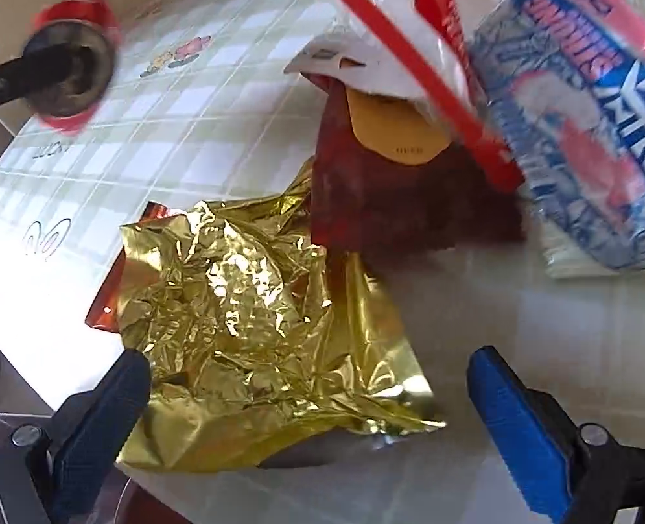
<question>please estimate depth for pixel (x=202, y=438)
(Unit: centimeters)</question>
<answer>Depth: 11.3 cm.</answer>
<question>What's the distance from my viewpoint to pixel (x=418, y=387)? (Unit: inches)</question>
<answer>Approximately 4.1 in.</answer>
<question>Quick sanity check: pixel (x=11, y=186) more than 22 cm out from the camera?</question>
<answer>Yes.</answer>
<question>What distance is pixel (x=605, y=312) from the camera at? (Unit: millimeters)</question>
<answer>That's 124 mm.</answer>
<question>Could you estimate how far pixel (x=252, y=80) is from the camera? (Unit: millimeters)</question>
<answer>Depth: 269 mm.</answer>
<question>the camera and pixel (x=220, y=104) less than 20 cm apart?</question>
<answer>No.</answer>
